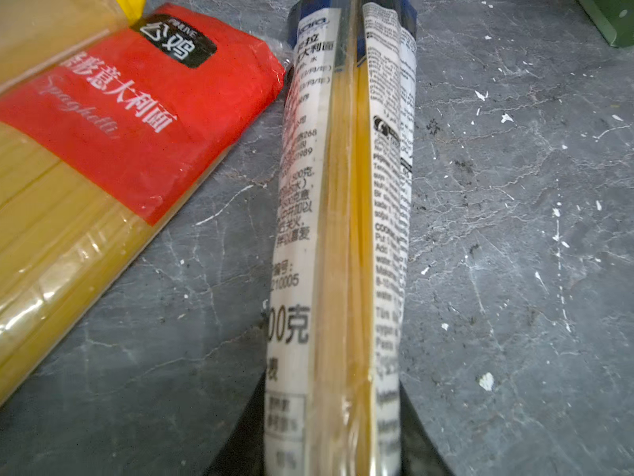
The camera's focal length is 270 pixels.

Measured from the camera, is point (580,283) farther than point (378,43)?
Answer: yes
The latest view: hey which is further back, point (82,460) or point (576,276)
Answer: point (576,276)
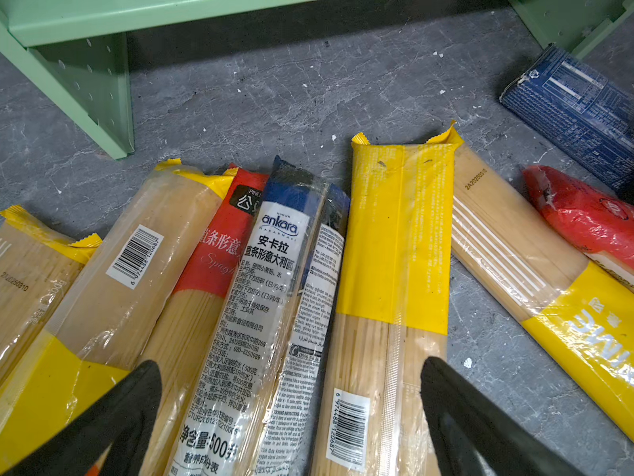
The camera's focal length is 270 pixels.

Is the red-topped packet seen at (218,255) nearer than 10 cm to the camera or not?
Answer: no
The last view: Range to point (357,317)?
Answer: 20 cm
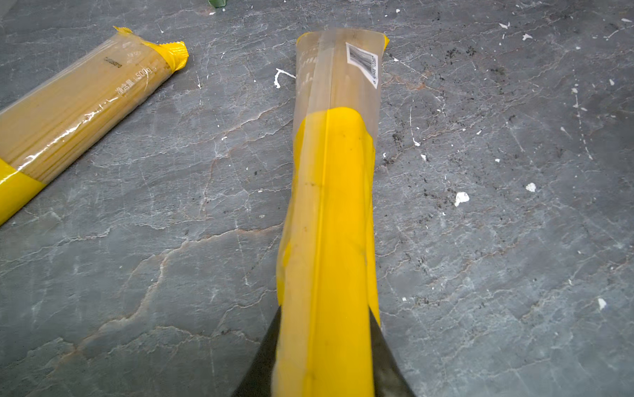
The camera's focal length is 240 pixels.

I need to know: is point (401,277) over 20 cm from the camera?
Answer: no
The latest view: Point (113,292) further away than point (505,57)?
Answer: no
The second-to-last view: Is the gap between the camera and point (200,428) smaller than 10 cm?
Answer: no
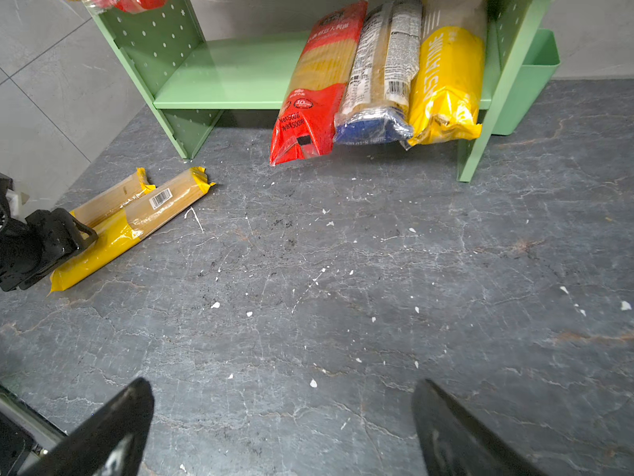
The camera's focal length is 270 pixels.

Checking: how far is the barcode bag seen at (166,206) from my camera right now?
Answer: 42 cm
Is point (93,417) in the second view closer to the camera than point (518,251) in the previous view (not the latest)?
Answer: yes
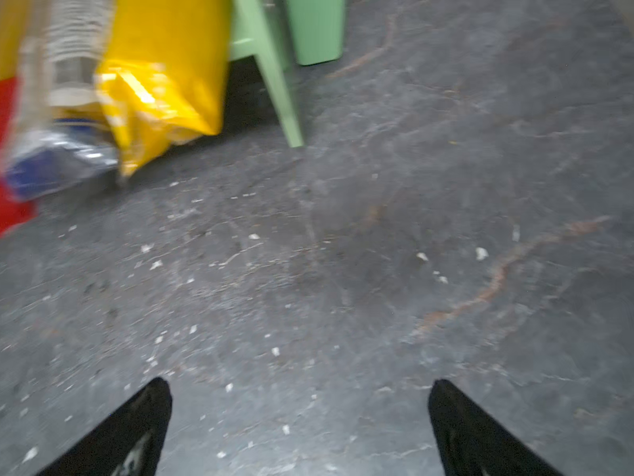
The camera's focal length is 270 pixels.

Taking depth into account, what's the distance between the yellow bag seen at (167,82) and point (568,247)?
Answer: 30 cm
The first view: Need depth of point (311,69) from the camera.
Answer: 11 cm
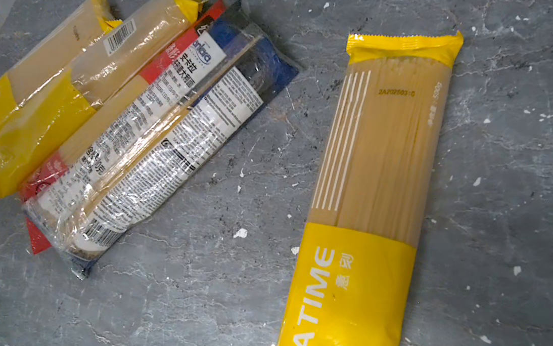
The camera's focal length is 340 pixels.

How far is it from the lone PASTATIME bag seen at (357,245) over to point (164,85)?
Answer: 21 cm
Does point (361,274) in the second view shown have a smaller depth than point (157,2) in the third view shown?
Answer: yes
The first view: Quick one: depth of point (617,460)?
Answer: 12 cm
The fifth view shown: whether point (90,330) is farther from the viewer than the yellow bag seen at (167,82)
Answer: yes
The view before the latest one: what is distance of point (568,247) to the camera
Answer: 23 cm
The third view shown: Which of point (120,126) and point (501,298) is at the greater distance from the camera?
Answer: point (120,126)
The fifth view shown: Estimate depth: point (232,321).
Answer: 25 cm
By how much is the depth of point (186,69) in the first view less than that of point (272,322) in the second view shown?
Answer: 5 cm
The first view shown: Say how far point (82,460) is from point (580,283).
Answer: 24 cm
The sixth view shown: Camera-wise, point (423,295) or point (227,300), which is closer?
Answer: point (423,295)
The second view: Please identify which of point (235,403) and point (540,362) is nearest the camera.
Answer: point (235,403)
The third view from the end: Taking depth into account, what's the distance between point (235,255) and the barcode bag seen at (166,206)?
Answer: 15 cm
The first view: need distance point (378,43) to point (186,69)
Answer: 9 cm
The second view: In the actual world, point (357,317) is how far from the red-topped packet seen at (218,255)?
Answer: 11 cm
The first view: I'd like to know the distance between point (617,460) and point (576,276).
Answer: 8 cm
